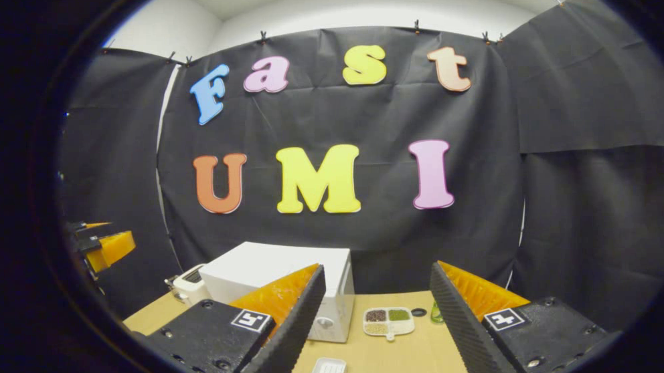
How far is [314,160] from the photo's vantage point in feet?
2.93

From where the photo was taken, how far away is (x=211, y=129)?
0.95 meters

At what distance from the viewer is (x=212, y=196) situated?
0.97 meters

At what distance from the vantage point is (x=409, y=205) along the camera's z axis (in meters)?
0.82

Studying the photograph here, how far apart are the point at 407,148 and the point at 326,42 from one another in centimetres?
73.3

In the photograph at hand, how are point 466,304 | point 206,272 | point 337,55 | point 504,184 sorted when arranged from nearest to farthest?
point 466,304 → point 206,272 → point 504,184 → point 337,55

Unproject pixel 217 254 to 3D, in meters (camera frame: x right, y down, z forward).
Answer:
(-0.637, 0.408, 0.992)

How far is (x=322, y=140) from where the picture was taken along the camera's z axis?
0.89 meters

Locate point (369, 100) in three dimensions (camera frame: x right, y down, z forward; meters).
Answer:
(0.146, -0.415, 0.833)

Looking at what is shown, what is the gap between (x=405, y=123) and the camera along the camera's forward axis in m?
0.81

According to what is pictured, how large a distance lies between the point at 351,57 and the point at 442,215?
0.91m

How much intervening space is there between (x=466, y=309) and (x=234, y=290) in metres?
0.60

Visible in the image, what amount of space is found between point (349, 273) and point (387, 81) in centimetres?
89.0

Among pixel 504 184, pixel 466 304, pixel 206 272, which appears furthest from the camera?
pixel 504 184

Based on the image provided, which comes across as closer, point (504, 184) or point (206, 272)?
point (206, 272)

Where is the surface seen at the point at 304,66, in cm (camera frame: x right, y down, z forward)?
(-15.9, -63.6, 86.1)

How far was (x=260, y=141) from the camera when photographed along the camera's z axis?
2.983 feet

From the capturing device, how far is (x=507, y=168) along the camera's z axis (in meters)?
0.70

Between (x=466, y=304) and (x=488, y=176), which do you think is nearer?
(x=466, y=304)

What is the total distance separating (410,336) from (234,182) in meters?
0.99

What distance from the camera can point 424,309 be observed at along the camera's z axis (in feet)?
1.91

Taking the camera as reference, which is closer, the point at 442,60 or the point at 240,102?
the point at 442,60

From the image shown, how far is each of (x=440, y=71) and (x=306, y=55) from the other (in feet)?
2.10
